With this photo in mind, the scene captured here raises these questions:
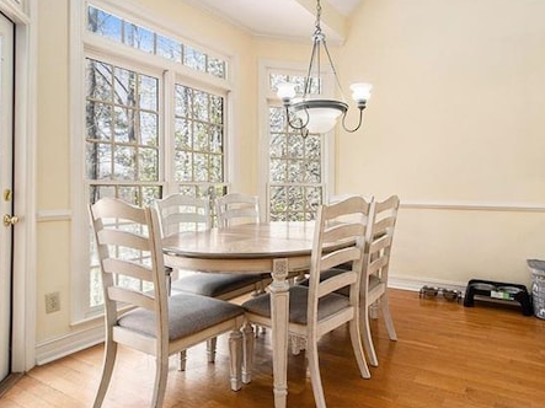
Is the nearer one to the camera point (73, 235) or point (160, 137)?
point (73, 235)

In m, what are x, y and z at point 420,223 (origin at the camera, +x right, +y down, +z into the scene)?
(1.54, 0.20, 3.58)

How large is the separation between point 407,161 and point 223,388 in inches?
110

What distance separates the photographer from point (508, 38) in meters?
3.10

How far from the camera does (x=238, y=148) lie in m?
3.94

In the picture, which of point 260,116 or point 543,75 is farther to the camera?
point 260,116

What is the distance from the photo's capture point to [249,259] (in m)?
1.70

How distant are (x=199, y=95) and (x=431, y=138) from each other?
2328 millimetres

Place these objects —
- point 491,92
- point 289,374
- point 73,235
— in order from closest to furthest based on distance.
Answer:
point 289,374
point 73,235
point 491,92

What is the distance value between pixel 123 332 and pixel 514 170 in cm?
330

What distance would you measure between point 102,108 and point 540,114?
358cm

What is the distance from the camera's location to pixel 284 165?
4.19 meters

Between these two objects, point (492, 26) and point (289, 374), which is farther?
point (492, 26)

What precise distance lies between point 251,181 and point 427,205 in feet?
6.26

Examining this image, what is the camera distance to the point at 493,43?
3.17 m

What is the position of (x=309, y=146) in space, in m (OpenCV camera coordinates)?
(0.45, -0.67, 4.22)

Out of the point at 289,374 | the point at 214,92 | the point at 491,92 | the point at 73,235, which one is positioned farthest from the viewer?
the point at 214,92

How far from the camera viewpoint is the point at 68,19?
8.24 feet

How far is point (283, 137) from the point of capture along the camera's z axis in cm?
418

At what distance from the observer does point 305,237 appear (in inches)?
83.7

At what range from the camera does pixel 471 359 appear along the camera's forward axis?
2.11 m

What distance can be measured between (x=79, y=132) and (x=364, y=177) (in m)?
2.68

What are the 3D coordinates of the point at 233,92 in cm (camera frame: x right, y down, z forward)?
(-39, -116, 387)
